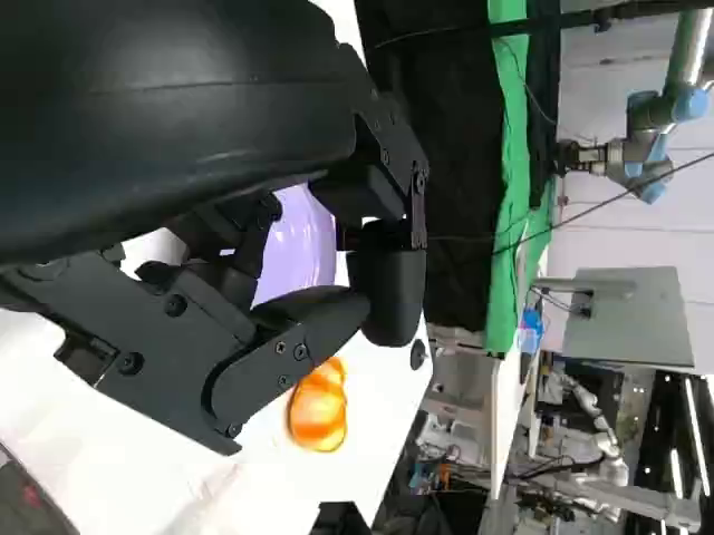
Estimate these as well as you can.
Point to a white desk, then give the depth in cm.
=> <102, 469>, 28 centimetres
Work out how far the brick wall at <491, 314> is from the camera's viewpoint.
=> Not found.
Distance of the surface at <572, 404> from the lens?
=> 176 centimetres.
